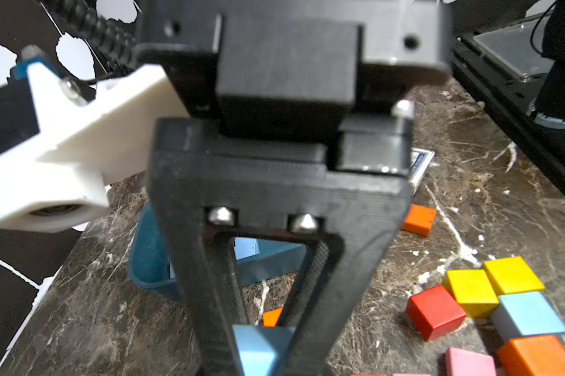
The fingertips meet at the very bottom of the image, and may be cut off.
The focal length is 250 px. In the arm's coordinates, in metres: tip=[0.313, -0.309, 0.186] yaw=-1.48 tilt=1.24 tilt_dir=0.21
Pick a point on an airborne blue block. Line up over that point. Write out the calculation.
Airborne blue block: pixel (258, 358)
Going straight down, the gripper lands at: (259, 363)
Error right in the picture ≈ 0.007 m
Error up in the picture ≈ -0.006 m
Picture right, in the arm's axes = (cos(yaw), sin(yaw)) = (cos(-1.48), sin(-1.48)) = (0.091, -0.996)
Picture up, in the arm's axes = (-sin(yaw), cos(yaw)) = (0.996, 0.091)
Move = error right × picture right + error up × picture up = 0.007 × (0.091, -0.996) + (-0.006) × (0.996, 0.091) = (-0.005, -0.008) m
New position = tip + move = (0.313, -0.309) + (-0.005, -0.008) = (0.308, -0.317) m
Distance to move = √((-0.005)² + (-0.008)²) = 0.009 m
Lined up already (within 0.02 m)? 0.009 < 0.02, so yes
